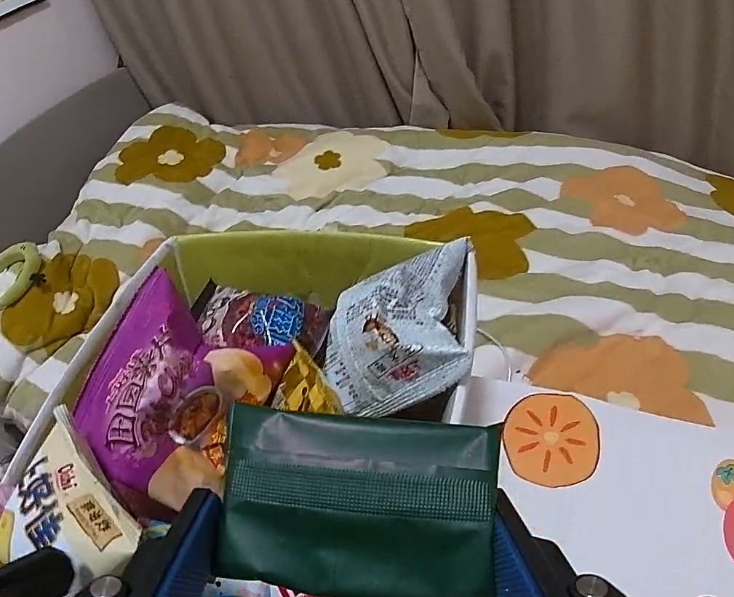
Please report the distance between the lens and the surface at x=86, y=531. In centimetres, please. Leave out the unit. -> 11.5
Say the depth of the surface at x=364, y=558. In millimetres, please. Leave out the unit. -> 91
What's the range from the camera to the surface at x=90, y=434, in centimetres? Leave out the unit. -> 19.6
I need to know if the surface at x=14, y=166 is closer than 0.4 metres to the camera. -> no
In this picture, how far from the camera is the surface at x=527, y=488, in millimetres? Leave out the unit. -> 287
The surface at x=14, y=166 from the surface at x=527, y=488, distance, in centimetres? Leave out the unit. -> 136.9
